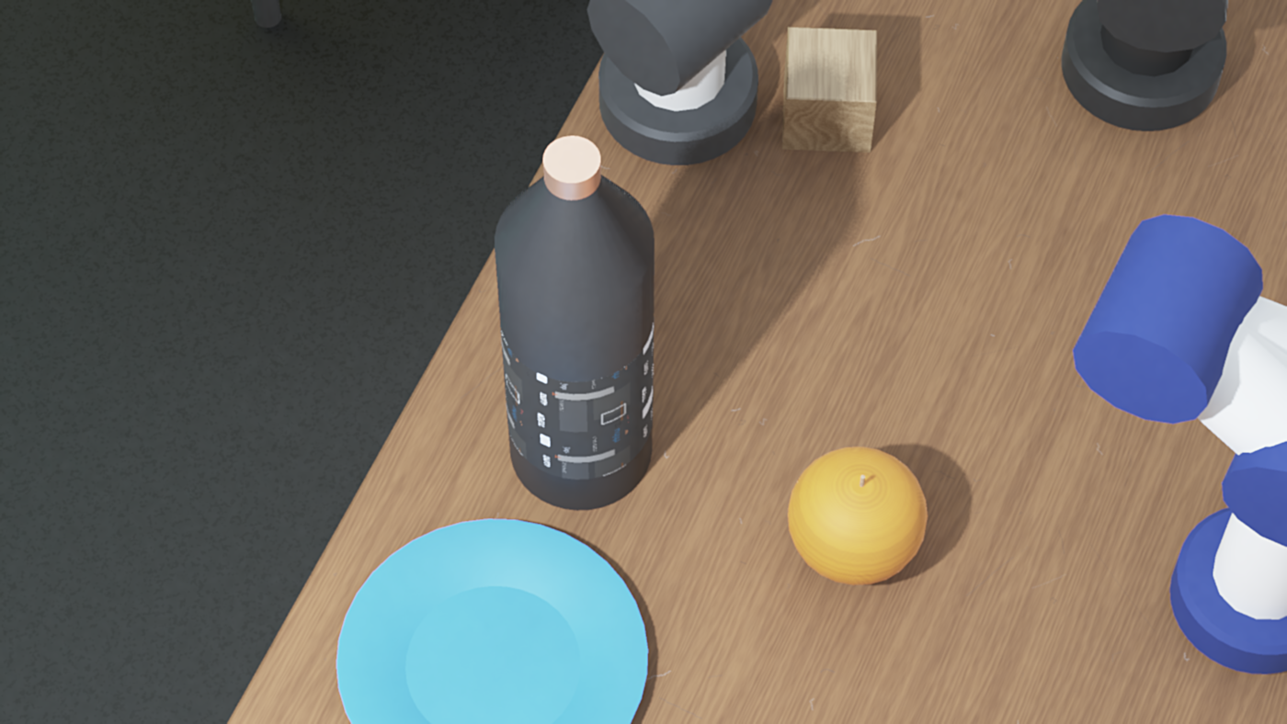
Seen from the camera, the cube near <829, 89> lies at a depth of one hundred eighty-five centimetres.
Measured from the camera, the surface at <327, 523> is two hundred seventy centimetres away.
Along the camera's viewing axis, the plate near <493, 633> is one hundred seventy-one centimetres out.
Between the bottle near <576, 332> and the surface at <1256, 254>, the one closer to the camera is the bottle near <576, 332>.
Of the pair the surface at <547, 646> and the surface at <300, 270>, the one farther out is the surface at <300, 270>.
